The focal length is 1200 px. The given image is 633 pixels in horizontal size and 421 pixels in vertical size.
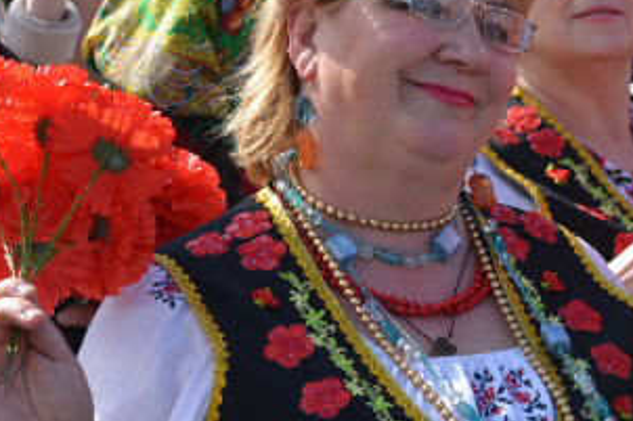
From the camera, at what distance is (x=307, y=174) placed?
6.87ft

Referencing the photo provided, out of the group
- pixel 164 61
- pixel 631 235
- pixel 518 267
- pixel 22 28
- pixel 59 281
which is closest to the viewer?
pixel 59 281

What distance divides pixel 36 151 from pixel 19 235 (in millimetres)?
119

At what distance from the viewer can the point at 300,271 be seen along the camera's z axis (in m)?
1.95

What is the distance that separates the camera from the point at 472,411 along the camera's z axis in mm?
1831

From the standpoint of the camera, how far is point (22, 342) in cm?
159

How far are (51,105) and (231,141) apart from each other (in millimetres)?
972

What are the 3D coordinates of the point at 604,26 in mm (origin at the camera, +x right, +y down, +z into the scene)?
(676, -434, 2768)

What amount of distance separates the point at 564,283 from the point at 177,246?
0.69 metres

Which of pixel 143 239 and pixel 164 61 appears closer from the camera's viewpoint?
pixel 143 239

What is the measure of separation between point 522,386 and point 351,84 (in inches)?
22.1

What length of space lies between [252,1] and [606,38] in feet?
3.09

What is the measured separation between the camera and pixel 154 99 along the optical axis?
3.13 metres

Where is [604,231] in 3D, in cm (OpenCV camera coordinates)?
(63, 5, 259)

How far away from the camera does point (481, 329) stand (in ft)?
6.61

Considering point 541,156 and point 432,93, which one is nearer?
point 432,93

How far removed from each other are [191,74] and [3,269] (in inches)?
57.0

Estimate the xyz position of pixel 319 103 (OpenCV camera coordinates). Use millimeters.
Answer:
(6, -179, 2017)

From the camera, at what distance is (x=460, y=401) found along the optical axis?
184cm

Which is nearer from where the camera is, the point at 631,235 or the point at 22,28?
the point at 631,235

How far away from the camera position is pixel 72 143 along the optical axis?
1.73 metres

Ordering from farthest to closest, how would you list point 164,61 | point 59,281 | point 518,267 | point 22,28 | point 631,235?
point 22,28
point 164,61
point 631,235
point 518,267
point 59,281

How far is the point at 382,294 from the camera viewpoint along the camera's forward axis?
1.97 metres
